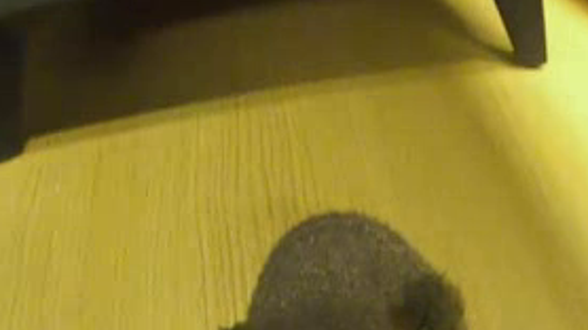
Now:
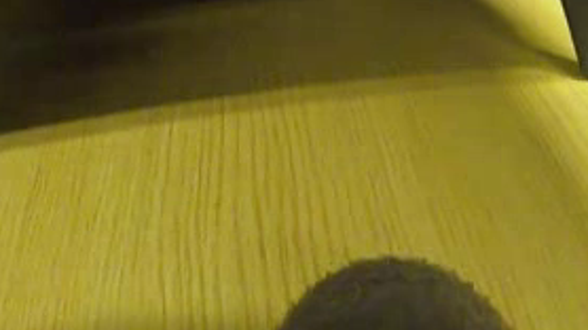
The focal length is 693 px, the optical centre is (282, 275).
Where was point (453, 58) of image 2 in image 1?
[418, 54]
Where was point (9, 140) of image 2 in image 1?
[72, 135]
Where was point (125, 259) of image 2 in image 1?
[173, 223]
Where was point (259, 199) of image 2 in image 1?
[267, 177]
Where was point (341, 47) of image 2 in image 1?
[328, 53]
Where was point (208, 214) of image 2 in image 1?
[231, 189]
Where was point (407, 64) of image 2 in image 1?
[379, 65]
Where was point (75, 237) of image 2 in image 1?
[134, 209]
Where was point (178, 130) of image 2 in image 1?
[204, 125]
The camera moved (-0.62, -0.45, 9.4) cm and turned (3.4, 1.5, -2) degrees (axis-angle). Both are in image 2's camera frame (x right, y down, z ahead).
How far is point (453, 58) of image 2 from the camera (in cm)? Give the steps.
Match in image 1: (418, 54)
Lens distortion: too large to triangulate
Depth ≈ 30.9 cm
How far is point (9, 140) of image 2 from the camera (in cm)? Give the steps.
Match in image 1: (72, 135)
Lens distortion: too large to triangulate
Depth ≈ 28.0 cm
